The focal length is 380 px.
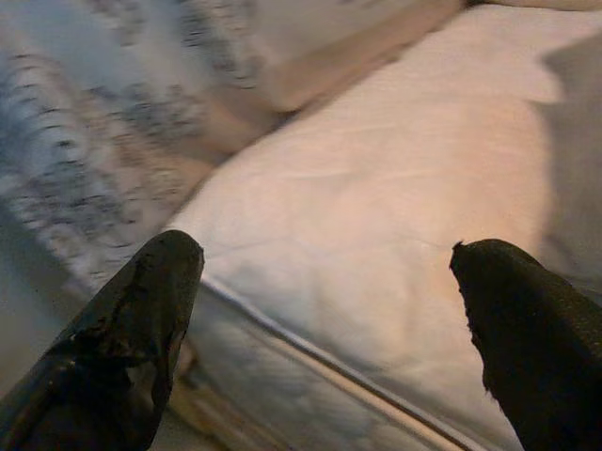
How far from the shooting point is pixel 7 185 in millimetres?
325

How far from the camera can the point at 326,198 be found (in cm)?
40.4

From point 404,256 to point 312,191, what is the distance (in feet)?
0.430

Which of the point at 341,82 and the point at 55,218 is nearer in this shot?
the point at 55,218

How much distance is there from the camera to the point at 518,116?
0.495 meters

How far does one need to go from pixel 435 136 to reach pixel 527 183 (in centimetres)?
12.6

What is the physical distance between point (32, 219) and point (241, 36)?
31.0 cm

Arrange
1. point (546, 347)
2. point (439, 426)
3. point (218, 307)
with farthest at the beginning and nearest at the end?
point (218, 307) > point (439, 426) > point (546, 347)

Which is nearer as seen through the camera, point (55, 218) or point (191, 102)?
point (55, 218)

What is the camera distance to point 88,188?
344 millimetres

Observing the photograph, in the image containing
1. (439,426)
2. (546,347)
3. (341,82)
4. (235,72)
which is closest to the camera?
(546,347)

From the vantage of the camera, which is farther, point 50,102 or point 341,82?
point 341,82

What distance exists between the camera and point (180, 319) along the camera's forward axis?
81mm

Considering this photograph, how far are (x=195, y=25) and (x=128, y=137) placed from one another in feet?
0.489

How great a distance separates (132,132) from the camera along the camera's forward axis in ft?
1.283

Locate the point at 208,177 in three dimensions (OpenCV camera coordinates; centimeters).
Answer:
(-11.7, -5.5, 47.6)

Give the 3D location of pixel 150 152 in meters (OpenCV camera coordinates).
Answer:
(-0.162, -0.074, 0.408)

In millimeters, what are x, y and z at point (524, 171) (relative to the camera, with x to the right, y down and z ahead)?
(237, -53, 404)

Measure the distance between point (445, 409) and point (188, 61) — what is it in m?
0.424

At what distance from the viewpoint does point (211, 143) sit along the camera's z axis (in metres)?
0.484

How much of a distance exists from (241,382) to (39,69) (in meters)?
0.377

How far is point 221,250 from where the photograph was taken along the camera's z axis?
37.5 centimetres

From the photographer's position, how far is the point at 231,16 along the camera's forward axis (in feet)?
1.485
